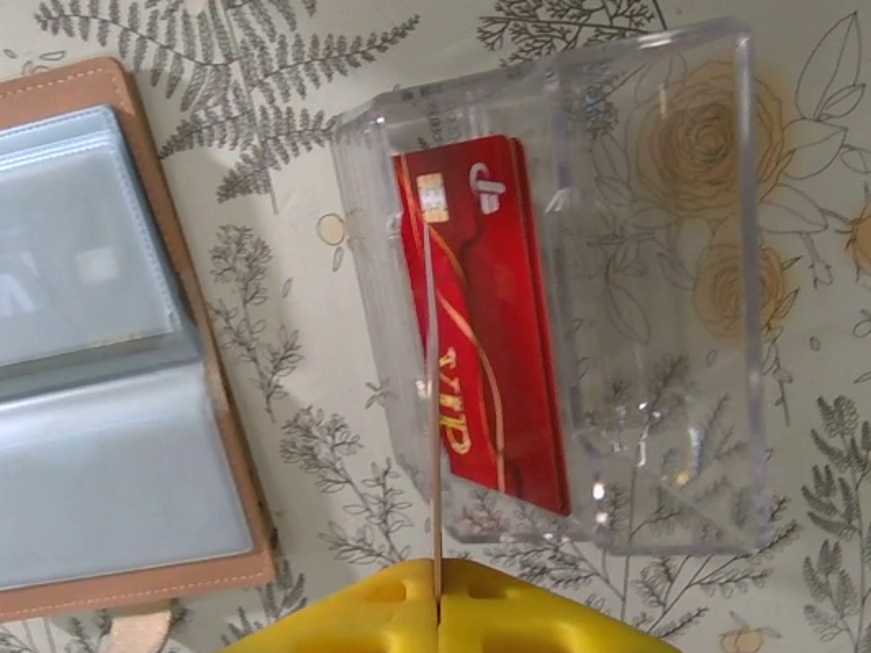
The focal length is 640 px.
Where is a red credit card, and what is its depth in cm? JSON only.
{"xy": [465, 190], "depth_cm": 13.4}
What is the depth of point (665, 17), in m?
0.16
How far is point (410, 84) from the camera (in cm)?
16.8
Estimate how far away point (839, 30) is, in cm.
15.9
